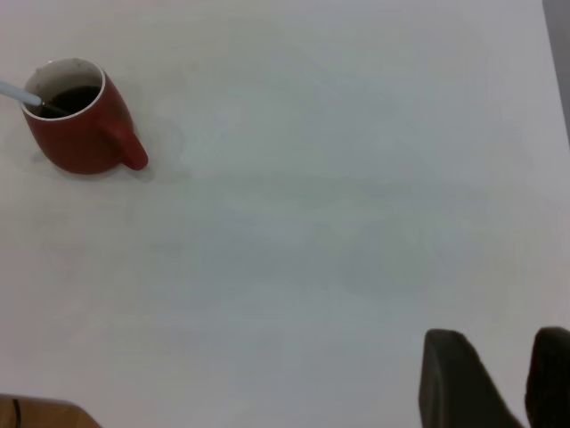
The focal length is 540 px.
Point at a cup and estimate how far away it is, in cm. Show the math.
Pixel: (92, 140)
Edge pixels: (37, 142), (124, 102)
Span in pixels = √((124 - 37)² + (142 - 102)²) = 96 px
True span ≈ 9.1 cm
Depth = focal length · true span / span in pixels = 540 · 9.1 / 96 = 51.2 cm
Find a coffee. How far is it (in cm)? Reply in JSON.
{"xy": [72, 100], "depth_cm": 56.2}
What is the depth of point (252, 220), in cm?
54.8
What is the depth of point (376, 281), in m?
0.51
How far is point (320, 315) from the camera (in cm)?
49.8
